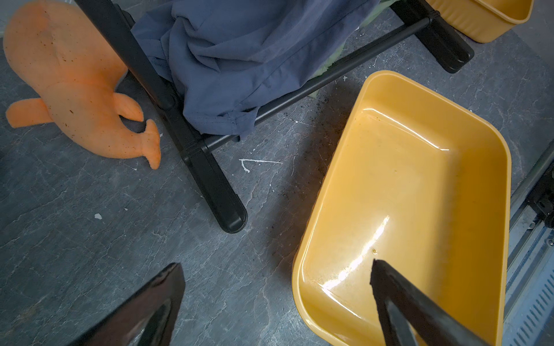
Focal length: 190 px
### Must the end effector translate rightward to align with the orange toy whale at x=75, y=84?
No.

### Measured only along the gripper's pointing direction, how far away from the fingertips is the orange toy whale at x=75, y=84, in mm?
188

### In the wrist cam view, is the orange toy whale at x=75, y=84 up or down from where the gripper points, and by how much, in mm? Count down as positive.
-64

